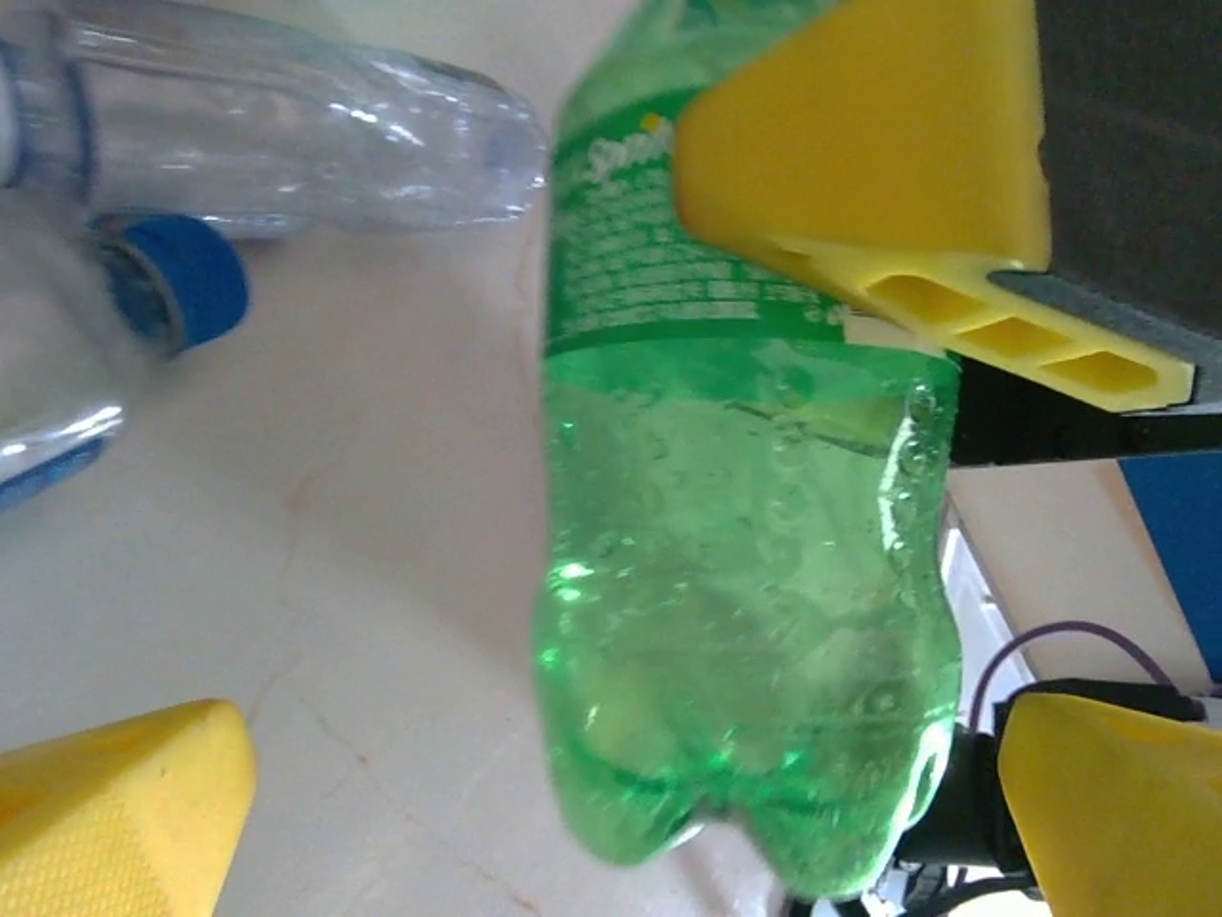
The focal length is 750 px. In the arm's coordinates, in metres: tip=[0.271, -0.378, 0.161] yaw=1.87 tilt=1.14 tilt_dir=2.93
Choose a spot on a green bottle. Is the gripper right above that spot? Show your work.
Green bottle: at (749, 644)
Going straight down, the gripper lands at: (624, 737)
Gap right in the image ≈ 0.003 m
Gap up in the image ≈ 0.010 m
Image right, in the arm's axes = (cos(yaw), sin(yaw)) = (cos(1.87), sin(1.87)) = (-0.295, 0.956)
Image up, in the arm's axes = (-sin(yaw), cos(yaw)) = (-0.956, -0.295)
Move = gap right × image right + gap up × image up = 0.003 × (-0.295, 0.956) + 0.010 × (-0.956, -0.295) = (-0.010, 0.000) m
Goal = tip + move = (0.271, -0.378) + (-0.010, 0.000) = (0.261, -0.378) m
Length of the move = √((-0.010)² + 0.000²) = 0.010 m
Lined up (within 0.02 m)? 0.010 < 0.02, so yes
